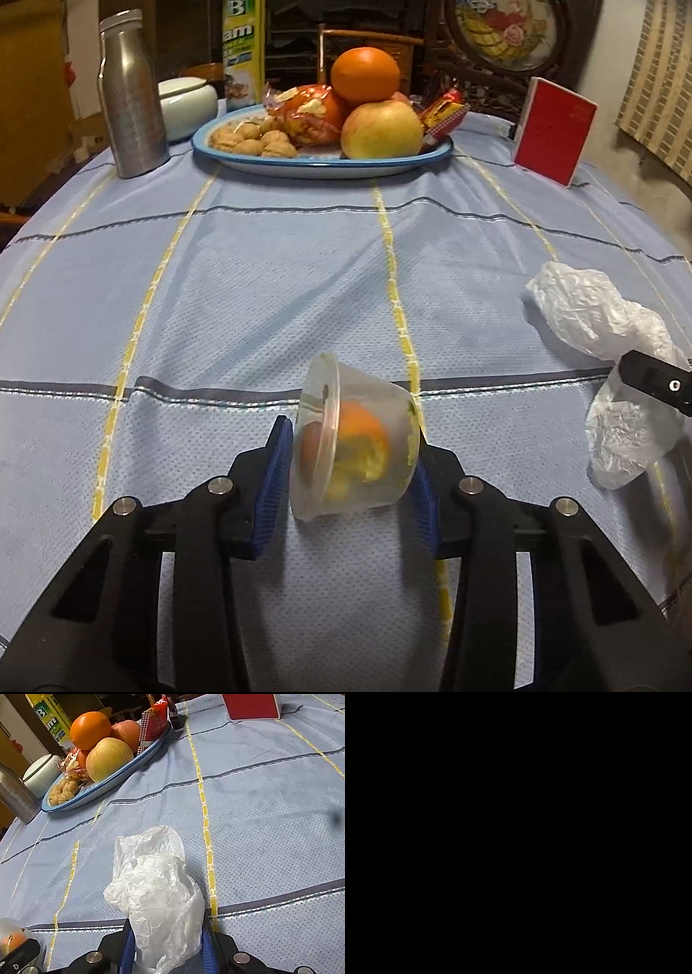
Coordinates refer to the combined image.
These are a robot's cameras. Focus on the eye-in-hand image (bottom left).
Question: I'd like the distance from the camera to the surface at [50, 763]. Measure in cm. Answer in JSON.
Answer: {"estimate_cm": 49.4}

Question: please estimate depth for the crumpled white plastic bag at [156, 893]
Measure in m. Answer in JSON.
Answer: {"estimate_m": 0.103}

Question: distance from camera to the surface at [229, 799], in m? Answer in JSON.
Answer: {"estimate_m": 0.206}

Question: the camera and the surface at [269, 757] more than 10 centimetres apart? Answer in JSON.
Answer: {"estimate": true}

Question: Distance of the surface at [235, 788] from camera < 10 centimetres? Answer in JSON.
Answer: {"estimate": false}

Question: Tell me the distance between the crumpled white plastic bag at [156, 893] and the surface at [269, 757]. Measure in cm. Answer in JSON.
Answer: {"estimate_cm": 21.5}

